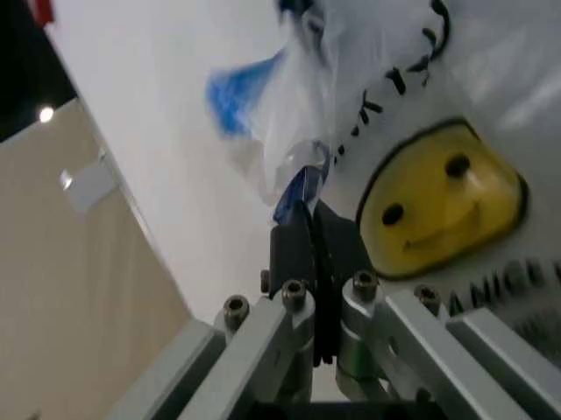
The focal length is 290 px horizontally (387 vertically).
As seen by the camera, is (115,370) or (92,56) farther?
(115,370)

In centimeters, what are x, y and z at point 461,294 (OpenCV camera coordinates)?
(15.3, 5.2, 23.4)

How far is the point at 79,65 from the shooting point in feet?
2.471

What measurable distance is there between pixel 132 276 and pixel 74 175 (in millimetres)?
649

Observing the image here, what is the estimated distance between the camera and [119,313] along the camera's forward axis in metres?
1.837

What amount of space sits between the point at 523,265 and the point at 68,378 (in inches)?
84.72

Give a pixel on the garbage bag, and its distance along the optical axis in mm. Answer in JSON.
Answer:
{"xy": [438, 201], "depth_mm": 224}

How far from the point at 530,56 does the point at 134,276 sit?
2124mm

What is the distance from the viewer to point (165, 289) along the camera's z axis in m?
1.988

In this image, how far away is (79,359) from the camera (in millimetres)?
1702

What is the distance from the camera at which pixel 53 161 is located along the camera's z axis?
6.180 feet

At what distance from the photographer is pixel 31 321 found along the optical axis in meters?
1.656

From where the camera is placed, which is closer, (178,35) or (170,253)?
(178,35)

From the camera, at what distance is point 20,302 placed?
1.655m

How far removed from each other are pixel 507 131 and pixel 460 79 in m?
0.038

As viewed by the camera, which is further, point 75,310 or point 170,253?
point 75,310

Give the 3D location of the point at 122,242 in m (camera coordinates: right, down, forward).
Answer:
(-1.070, 0.160, 1.945)

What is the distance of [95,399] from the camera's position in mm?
1687
